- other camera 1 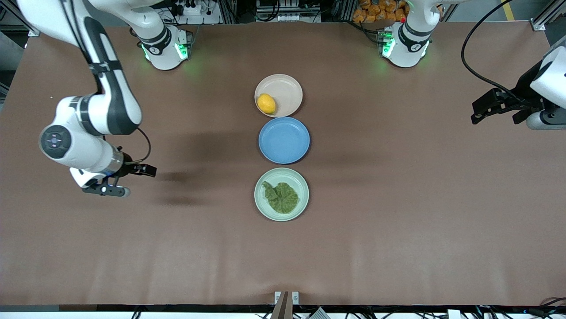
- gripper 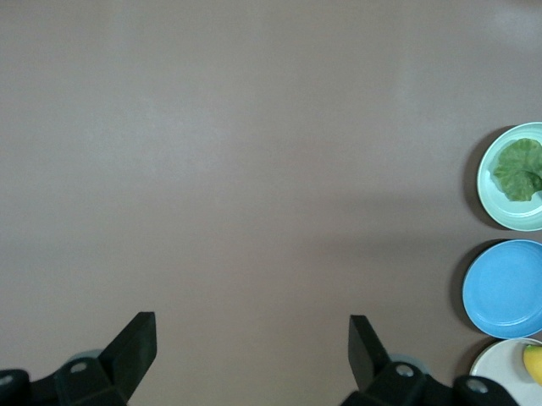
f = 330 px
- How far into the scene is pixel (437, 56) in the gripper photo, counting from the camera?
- It's roughly 0.589 m from the lens.
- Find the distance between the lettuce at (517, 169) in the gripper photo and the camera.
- Close to 0.597 m.
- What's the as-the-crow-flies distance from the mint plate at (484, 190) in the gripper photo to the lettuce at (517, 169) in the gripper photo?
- Roughly 0.068 m in a straight line.
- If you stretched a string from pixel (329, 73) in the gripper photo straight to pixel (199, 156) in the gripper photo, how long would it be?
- approx 0.281 m
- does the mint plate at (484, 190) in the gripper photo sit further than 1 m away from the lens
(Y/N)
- N
